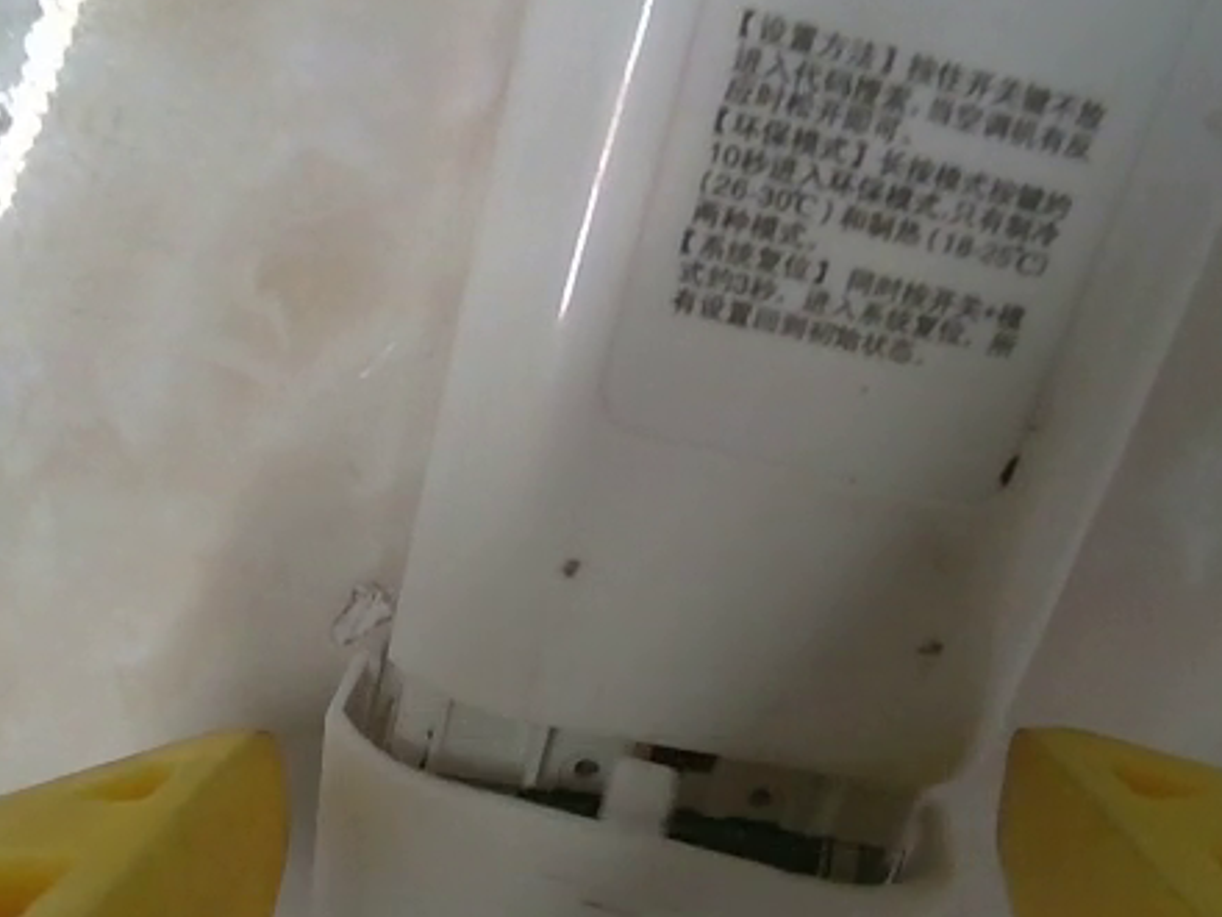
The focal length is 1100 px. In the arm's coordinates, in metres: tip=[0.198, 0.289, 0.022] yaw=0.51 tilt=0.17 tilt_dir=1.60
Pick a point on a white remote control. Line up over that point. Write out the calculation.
White remote control: at (804, 251)
Where the gripper would land: (643, 786)
Offset right in the image ≈ 0.011 m
Offset up in the image ≈ 0.048 m
Image right, in the arm's axes = (cos(yaw), sin(yaw)) = (cos(0.51), sin(0.51)) = (0.873, 0.488)
Image up, in the arm's axes = (-sin(yaw), cos(yaw)) = (-0.488, 0.873)
Move = offset right × image right + offset up × image up = 0.011 × (0.873, 0.488) + 0.048 × (-0.488, 0.873) = (-0.014, 0.047) m
Goal = tip + move = (0.198, 0.289) + (-0.014, 0.047) = (0.184, 0.336) m
Distance to move = √((-0.014)² + 0.047²) = 0.049 m
Lined up already (within 0.02 m)? 0.049 ≥ 0.02, so no
